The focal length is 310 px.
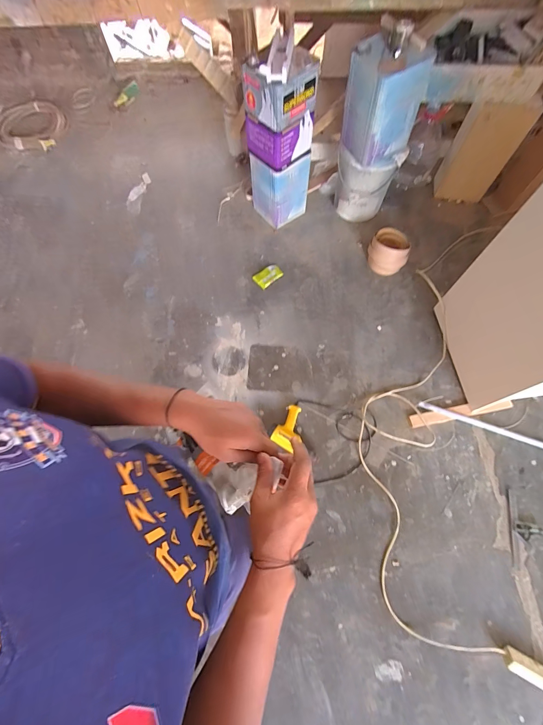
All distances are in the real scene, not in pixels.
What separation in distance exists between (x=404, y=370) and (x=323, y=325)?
1.475 ft

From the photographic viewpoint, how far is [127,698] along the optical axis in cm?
16.5

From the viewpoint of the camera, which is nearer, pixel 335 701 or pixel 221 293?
pixel 335 701

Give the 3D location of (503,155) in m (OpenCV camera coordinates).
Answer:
(1.278, -1.138, 1.807)

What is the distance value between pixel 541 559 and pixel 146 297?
213.2 cm

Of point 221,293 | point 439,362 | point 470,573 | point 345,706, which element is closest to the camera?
point 345,706

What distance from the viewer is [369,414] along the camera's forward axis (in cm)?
142.4

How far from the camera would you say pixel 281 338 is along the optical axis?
5.214 feet

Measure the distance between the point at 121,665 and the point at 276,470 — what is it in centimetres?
25.1

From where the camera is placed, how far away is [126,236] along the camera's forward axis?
1.854 m

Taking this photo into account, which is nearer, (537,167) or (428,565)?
(428,565)

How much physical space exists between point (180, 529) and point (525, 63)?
210.9cm

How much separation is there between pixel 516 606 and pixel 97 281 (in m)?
2.398

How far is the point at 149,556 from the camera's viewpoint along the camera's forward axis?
0.814 feet

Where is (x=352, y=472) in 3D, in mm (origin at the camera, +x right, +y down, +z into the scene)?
(343, 476, 1327)

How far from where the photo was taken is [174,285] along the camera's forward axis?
1707 millimetres

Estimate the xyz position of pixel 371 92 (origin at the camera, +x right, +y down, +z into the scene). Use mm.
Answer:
(432, -1174, 1426)

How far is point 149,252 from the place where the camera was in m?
1.766

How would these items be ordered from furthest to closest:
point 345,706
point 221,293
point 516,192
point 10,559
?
point 516,192 > point 221,293 > point 345,706 > point 10,559

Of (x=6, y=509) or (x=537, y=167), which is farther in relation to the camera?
(x=537, y=167)

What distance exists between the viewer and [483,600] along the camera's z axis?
1.168m

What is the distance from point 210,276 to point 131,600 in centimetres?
170.0

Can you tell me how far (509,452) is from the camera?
136.2 centimetres
